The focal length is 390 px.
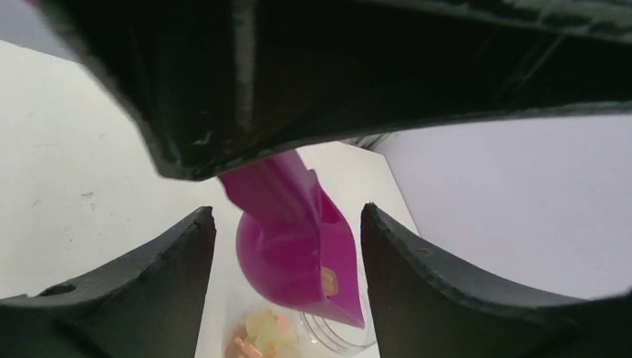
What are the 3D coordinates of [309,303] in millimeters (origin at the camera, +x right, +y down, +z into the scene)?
(-3, 49, 156)

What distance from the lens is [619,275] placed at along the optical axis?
41.2 centimetres

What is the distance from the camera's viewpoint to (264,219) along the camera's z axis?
0.433 feet

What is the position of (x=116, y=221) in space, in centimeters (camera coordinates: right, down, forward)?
(-16.7, 3.5, 31.7)

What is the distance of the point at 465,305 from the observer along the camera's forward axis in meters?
0.065

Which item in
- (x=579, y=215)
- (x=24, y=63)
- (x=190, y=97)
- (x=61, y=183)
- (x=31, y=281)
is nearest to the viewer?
(x=190, y=97)

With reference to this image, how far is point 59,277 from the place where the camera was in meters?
0.267

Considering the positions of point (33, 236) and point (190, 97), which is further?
point (33, 236)

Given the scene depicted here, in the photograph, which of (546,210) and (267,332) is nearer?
(267,332)

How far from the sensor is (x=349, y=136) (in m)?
0.074

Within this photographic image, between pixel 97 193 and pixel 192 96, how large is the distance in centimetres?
30.2

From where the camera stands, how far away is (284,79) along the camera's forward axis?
6.2 cm

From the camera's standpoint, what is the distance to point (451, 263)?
94 mm

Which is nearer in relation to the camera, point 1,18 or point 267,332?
point 267,332

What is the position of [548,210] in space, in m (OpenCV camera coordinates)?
(0.268, 0.036, 0.472)

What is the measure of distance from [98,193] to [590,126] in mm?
513

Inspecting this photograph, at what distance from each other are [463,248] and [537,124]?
7.21 inches

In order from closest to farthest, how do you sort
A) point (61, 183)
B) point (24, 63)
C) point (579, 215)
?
1. point (61, 183)
2. point (24, 63)
3. point (579, 215)

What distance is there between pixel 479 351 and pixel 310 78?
48 millimetres

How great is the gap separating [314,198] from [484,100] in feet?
0.270

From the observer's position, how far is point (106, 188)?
328 millimetres

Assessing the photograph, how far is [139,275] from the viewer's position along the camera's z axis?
8.1 cm

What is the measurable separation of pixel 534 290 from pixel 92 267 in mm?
298
